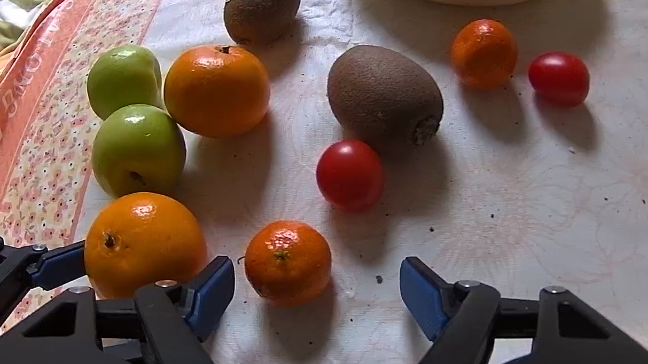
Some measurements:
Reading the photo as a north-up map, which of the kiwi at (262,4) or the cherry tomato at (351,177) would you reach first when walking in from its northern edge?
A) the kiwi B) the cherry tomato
A) the kiwi
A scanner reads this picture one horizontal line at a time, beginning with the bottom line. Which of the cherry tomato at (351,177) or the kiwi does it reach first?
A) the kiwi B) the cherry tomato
B) the cherry tomato
